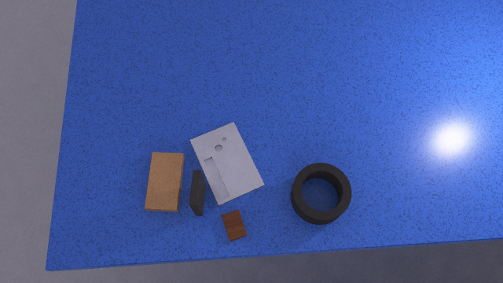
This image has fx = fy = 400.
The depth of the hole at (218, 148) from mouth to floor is 0.006 meters.
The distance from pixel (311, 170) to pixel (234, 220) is 0.171 meters.
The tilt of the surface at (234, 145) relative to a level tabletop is 0°.
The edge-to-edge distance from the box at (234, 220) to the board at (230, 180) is 0.020 meters.
